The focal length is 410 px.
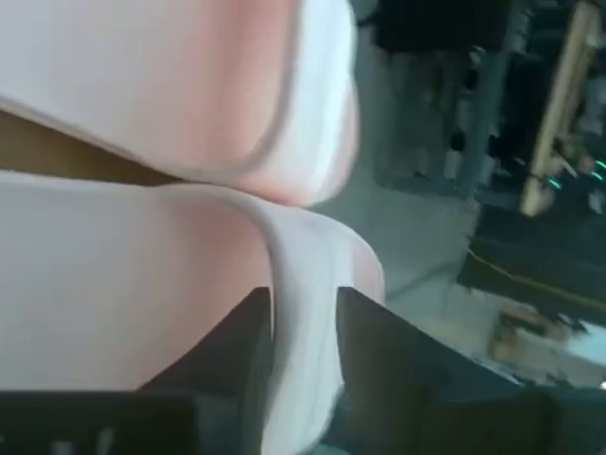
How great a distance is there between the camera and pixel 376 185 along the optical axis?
2.488m

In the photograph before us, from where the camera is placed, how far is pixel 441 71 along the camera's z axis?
2743 millimetres

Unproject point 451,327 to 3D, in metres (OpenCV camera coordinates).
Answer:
(1.645, 1.123, 4.700)

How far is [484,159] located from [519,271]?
2.172 metres

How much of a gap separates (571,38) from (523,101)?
616mm

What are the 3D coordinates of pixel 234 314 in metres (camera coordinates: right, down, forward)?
(-0.015, 0.018, 0.085)

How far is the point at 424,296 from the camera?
3.749 metres

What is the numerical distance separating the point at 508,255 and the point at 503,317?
0.881 m

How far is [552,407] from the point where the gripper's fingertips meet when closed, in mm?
74

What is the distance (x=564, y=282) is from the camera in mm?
3937

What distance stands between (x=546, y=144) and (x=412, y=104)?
0.787 m

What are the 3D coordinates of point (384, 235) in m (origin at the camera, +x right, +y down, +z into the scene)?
(0.528, 0.055, 2.747)

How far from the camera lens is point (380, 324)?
8.3 cm

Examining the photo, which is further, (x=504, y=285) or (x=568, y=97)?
(x=504, y=285)

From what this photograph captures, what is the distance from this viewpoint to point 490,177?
2421 millimetres

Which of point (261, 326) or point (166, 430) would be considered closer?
point (166, 430)

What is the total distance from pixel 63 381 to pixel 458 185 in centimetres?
250.3

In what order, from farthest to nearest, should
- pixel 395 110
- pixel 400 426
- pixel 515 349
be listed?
pixel 515 349, pixel 395 110, pixel 400 426

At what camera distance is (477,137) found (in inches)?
94.94

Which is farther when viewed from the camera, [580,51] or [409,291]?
[409,291]

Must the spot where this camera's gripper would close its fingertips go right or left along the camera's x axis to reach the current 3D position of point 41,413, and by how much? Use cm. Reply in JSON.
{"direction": "left", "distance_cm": 2.4}

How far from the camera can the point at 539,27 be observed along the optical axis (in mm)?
2308

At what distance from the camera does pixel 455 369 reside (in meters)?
0.065

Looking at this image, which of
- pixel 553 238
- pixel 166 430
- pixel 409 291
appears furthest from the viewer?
pixel 553 238

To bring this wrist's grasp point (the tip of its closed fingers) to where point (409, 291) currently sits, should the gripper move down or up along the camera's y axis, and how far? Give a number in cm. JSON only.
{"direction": "down", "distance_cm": 49.8}

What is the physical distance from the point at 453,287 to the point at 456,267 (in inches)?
9.46

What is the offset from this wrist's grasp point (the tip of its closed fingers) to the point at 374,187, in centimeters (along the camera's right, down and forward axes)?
(41.3, -25.3, 235.5)
